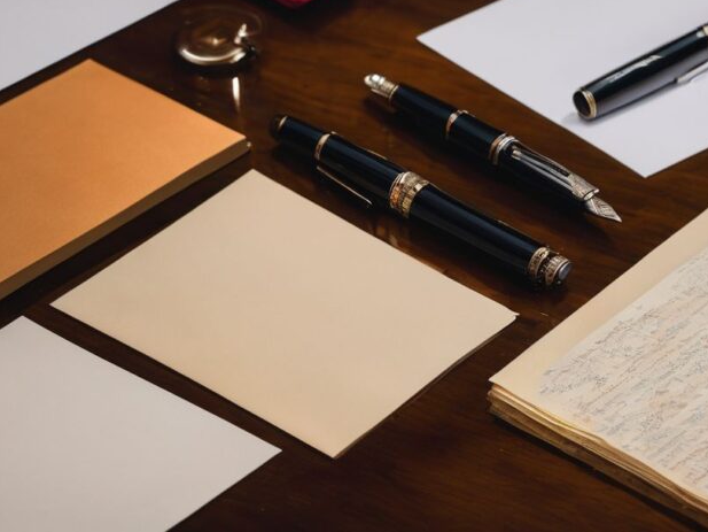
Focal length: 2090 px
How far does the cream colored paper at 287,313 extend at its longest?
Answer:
164 mm
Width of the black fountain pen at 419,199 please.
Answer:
16 mm
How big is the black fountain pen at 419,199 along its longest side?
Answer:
136 mm
